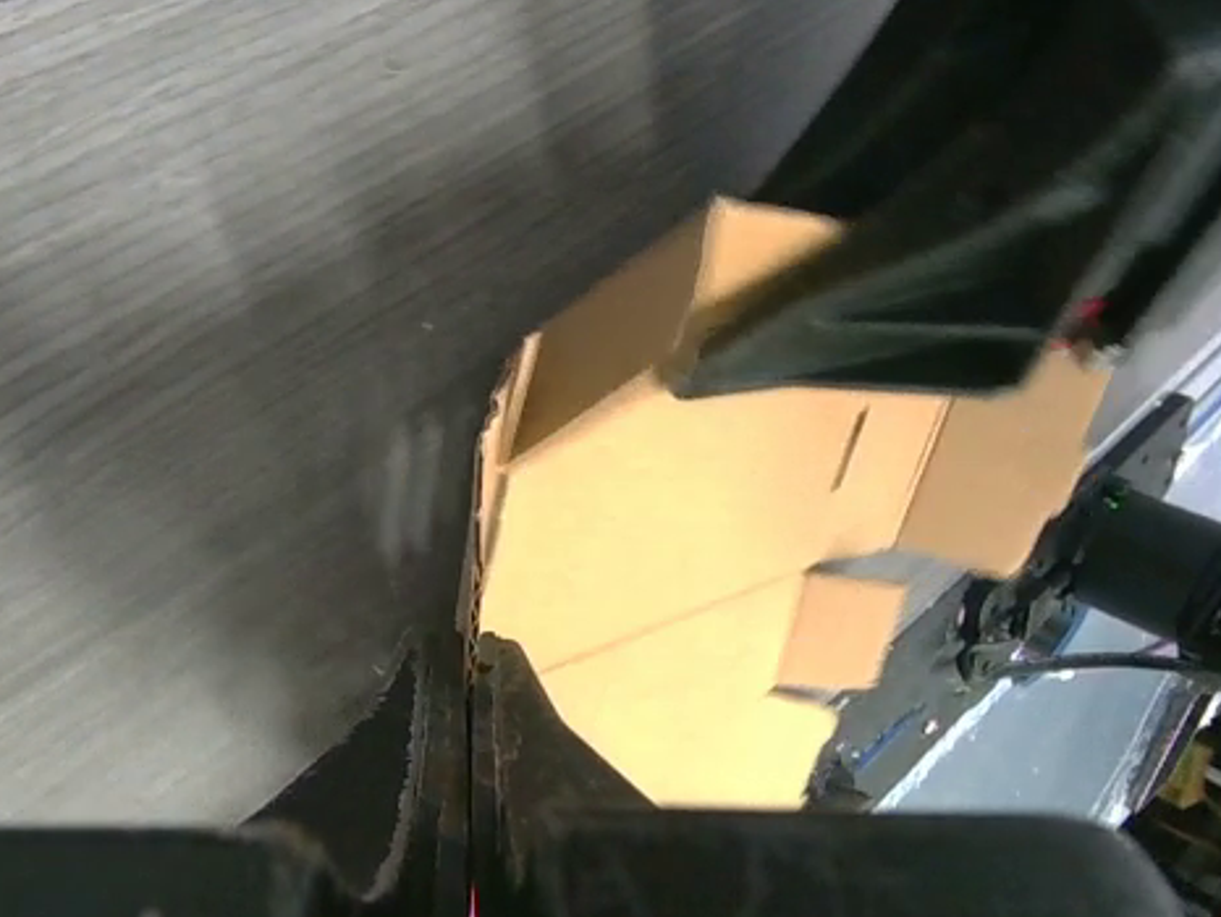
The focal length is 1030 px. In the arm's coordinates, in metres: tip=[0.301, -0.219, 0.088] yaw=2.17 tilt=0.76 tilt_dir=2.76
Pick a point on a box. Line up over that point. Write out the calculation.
Box: pixel (656, 530)
Where the gripper would land: (226, 472)
Offset right in the image ≈ 0.115 m
Offset up in the image ≈ -0.046 m
Image right, in the arm's axes = (cos(yaw), sin(yaw)) = (cos(2.17), sin(2.17)) = (-0.564, 0.826)
Image up, in the arm's axes = (-sin(yaw), cos(yaw)) = (-0.826, -0.564)
Move = offset right × image right + offset up × image up = 0.115 × (-0.564, 0.826) + (-0.046) × (-0.826, -0.564) = (-0.027, 0.121) m
Target = tip + move = (0.301, -0.219) + (-0.027, 0.121) = (0.274, -0.098) m
Length of the move = √((-0.027)² + 0.121²) = 0.124 m
Lined up already (within 0.02 m)? 0.124 ≥ 0.02, so no
